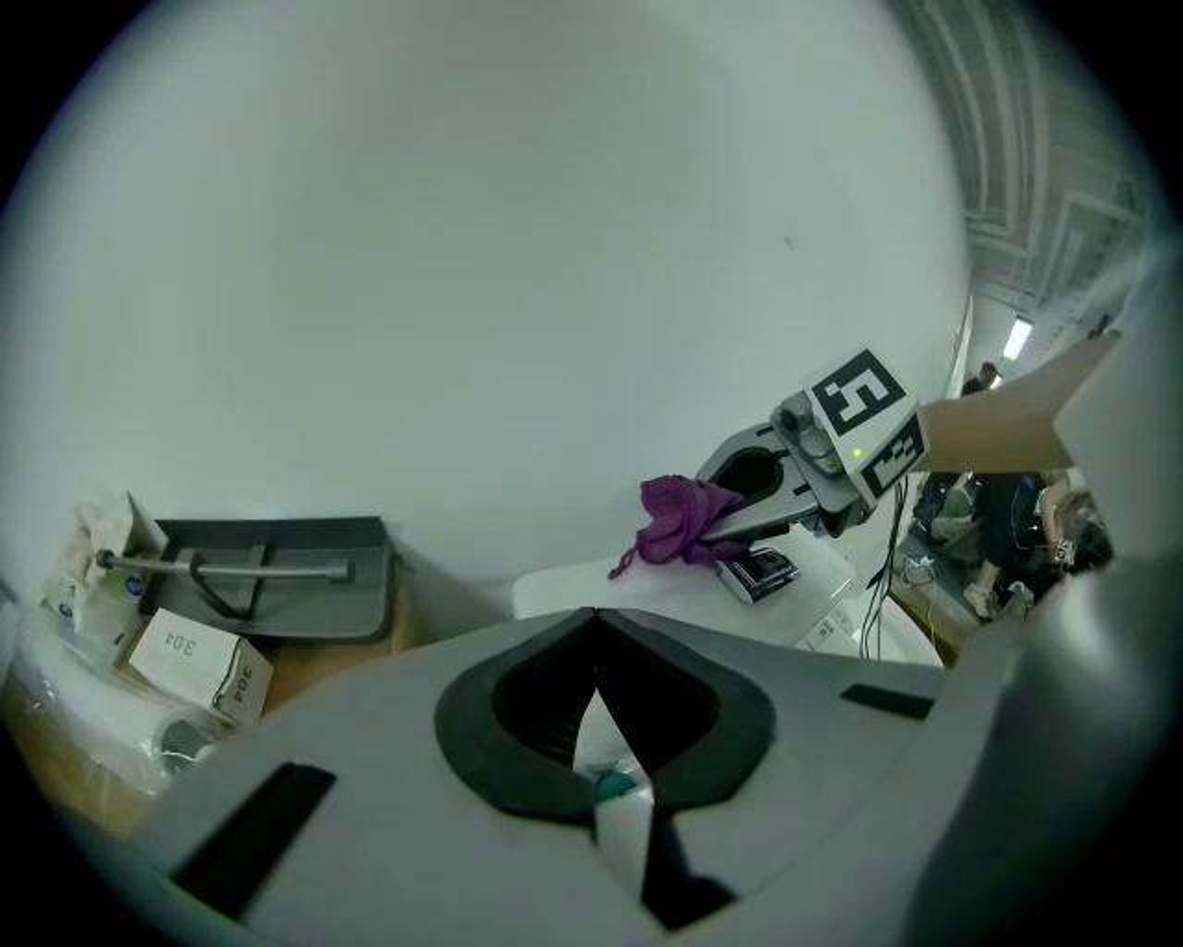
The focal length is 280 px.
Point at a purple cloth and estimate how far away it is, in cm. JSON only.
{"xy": [679, 504], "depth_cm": 20.7}
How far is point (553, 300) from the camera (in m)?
0.20
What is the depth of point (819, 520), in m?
0.18
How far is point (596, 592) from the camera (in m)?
0.19
